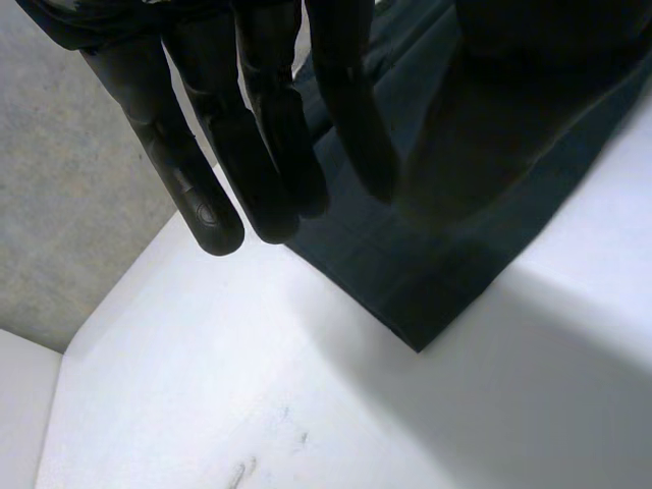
Point x=630, y=422 lies at roughly 15 cm from the camera.
When point x=54, y=340 and point x=7, y=371 are compared by camera distance, the farther is point x=54, y=340.
Relative to the camera, point x=61, y=215 sits at a depth of 64 cm.
The picture puts point x=58, y=250 at a depth of 65 cm.
As the crow flies, point x=7, y=371 to point x=61, y=215 is 24 cm.
In this image, the depth of point x=39, y=396 is roughly 56 cm.
Point x=66, y=381 lies at roughly 58 cm from the camera.
